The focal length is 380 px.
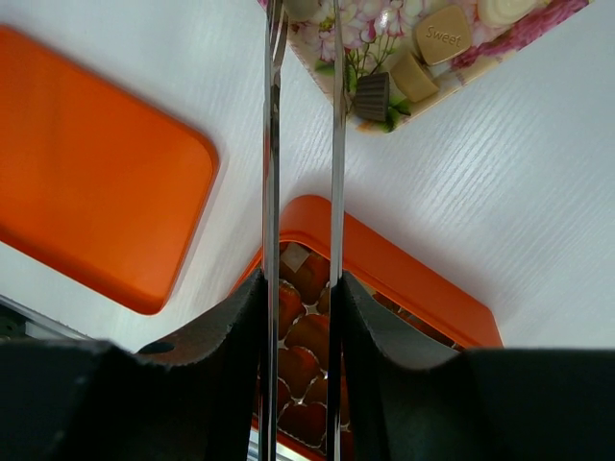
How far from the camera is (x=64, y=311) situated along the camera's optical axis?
1.248ft

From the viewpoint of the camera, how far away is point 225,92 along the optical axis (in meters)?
0.239

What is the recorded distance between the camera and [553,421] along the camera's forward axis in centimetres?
3.0

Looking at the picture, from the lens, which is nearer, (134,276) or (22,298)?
(134,276)

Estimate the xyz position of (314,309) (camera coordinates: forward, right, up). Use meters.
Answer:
(0.245, 0.004, -0.052)

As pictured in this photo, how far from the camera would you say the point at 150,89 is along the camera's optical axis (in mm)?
248

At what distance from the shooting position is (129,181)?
287 mm

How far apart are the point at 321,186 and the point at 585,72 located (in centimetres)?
15.9

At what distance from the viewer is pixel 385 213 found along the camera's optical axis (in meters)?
0.257

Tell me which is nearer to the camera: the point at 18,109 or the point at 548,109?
the point at 548,109

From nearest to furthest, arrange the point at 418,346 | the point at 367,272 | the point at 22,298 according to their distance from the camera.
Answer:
the point at 418,346 < the point at 367,272 < the point at 22,298

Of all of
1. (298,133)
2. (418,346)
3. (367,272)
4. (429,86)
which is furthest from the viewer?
(298,133)

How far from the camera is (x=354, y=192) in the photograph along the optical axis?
0.254 m

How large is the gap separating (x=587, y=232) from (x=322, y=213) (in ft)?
0.552

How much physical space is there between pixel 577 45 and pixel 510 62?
31mm

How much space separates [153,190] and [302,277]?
0.443ft

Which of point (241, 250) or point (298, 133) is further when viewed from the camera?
point (241, 250)

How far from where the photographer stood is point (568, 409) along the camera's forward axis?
3.1cm

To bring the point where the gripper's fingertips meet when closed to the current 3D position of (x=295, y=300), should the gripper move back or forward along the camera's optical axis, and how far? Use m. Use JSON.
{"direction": "forward", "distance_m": 0.105}

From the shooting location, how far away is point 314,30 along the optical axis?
20.9cm

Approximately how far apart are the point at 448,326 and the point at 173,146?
218 mm

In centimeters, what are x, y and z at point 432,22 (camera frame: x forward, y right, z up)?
(19.1, 6.4, 10.6)

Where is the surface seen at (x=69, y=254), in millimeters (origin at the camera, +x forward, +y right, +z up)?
(338, -217, -23)

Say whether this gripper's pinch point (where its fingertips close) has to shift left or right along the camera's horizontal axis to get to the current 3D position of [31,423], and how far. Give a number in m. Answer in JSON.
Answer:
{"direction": "left", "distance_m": 0.020}

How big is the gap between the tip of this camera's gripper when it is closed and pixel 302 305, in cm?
10.9

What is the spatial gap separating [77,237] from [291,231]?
0.221 metres

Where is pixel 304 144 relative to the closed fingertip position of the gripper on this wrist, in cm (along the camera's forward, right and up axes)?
(9.6, 0.0, 7.4)
